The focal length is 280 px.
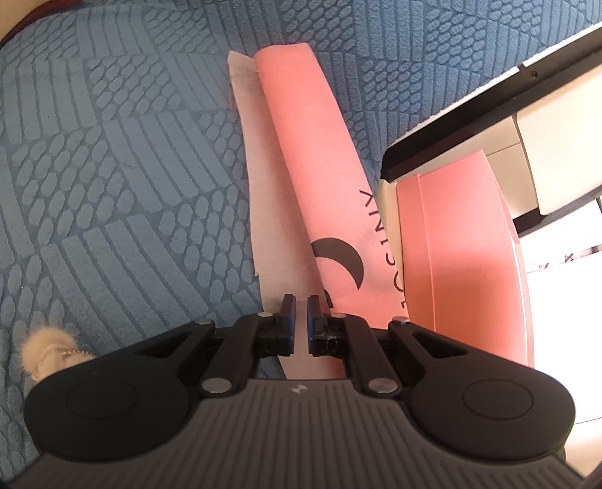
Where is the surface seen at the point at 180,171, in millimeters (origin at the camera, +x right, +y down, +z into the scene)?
(-64, -38, 135)

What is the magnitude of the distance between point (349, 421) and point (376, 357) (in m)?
0.03

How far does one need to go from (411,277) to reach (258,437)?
0.29 metres

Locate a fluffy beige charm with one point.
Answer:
(45, 350)

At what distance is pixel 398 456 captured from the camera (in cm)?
3.8

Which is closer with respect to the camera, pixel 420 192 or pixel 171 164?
pixel 171 164

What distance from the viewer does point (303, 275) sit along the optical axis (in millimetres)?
163

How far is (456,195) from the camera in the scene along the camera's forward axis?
0.29 m

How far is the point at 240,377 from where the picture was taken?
2.50 inches

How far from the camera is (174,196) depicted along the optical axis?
0.427 feet

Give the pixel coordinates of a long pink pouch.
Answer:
(305,151)

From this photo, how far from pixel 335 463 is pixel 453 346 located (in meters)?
0.05

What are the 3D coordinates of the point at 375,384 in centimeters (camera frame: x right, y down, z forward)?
(1.8, 3.4, 6.0)

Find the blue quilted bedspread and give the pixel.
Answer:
(113, 151)

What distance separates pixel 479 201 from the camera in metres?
0.26

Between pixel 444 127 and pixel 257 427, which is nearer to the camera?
pixel 257 427

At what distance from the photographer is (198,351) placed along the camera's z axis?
0.08 metres

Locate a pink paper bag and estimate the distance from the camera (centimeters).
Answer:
[452,245], 27.3 centimeters

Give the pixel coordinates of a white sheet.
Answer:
(245, 132)

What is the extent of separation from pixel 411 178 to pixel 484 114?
0.439 feet

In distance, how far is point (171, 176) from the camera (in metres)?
0.13
